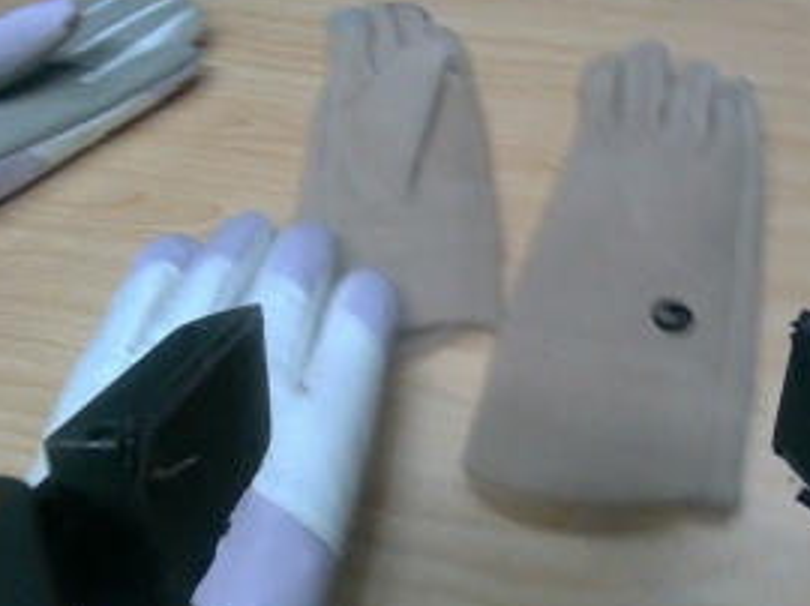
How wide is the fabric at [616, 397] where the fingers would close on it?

88 mm.

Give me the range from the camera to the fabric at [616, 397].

218 mm.

